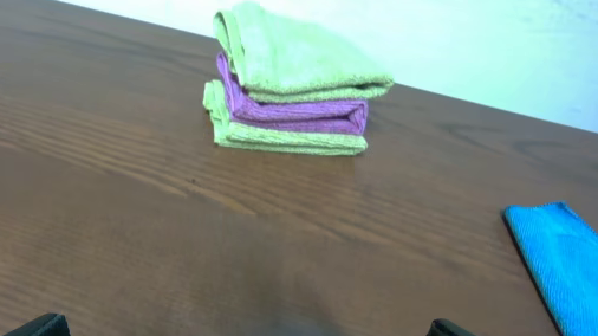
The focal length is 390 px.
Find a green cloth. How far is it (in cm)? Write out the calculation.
Location: (297, 64)
Endpoints: (217, 38), (379, 95)
Size in the image = sqrt((379 - 217)^2 + (95 - 38)^2) = 172 px
Real size: about 16.4 cm
Distance from the camera = focal length * real size / size in the image = 390 * 16.4 / 172 = 37.2 cm
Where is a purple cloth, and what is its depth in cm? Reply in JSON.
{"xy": [337, 116], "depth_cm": 37.5}
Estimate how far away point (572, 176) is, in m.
0.450
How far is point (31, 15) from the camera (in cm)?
55.4
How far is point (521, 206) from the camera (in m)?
0.391
